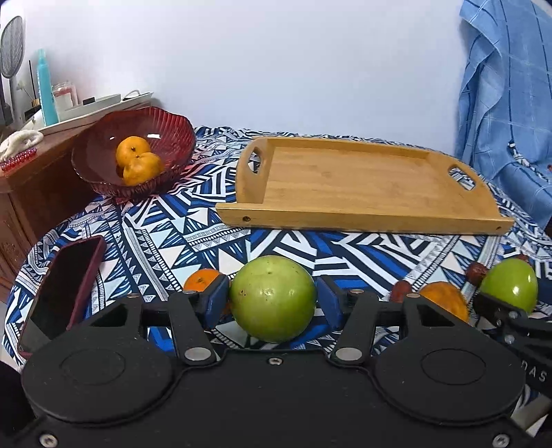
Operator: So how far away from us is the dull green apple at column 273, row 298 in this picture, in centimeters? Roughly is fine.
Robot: Around 13 centimeters
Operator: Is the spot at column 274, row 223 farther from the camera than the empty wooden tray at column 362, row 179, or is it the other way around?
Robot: The empty wooden tray at column 362, row 179
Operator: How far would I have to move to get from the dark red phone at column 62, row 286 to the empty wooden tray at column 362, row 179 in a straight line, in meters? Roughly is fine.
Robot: Around 0.40 meters
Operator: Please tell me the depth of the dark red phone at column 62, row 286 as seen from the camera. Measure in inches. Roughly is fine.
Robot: Around 7 inches
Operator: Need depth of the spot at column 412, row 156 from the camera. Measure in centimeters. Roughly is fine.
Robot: Around 45 centimeters
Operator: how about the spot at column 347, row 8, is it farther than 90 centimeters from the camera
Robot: No
